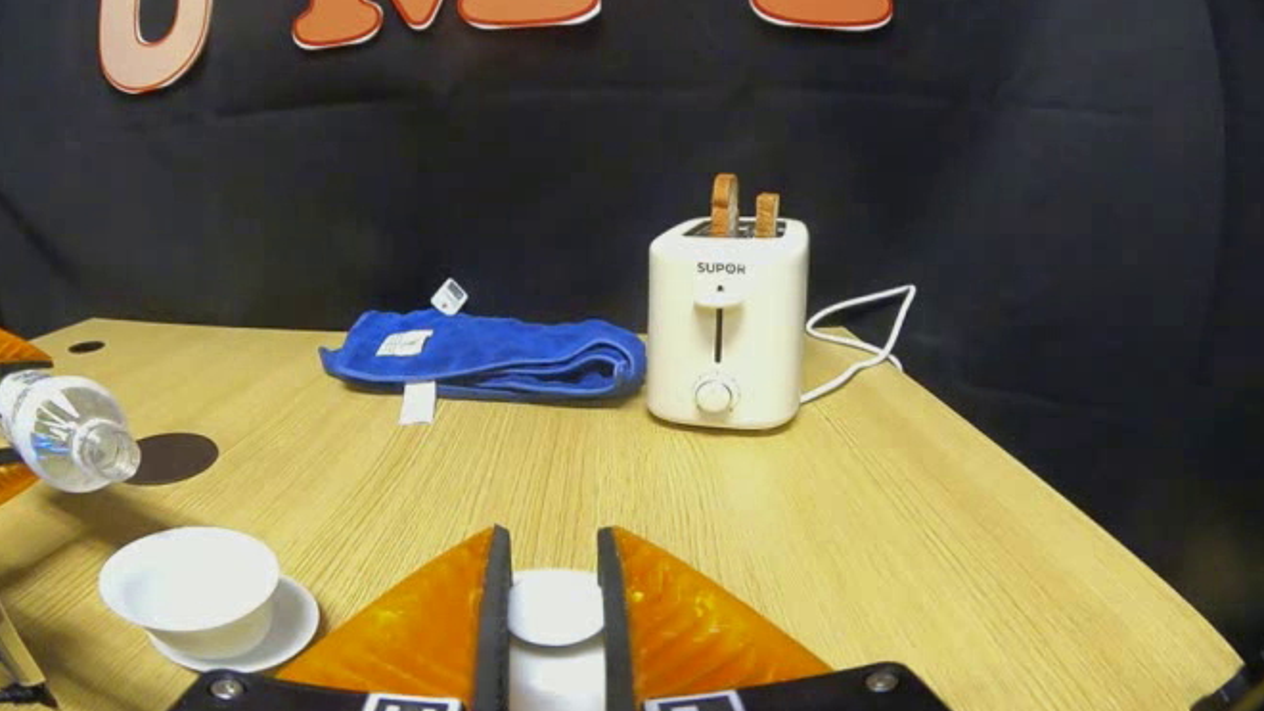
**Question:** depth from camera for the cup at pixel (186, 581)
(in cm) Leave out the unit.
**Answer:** 18.8

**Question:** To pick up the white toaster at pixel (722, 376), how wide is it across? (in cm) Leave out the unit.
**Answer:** 11.7

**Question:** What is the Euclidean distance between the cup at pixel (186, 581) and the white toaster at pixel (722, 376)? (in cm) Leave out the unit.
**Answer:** 36.6

